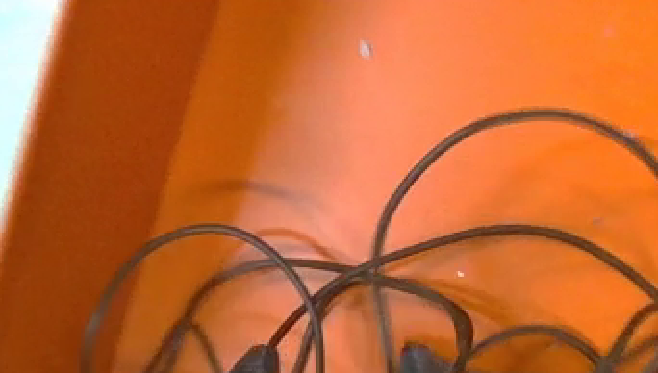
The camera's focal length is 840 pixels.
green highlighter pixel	no green highlighter visible
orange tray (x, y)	(x=93, y=187)
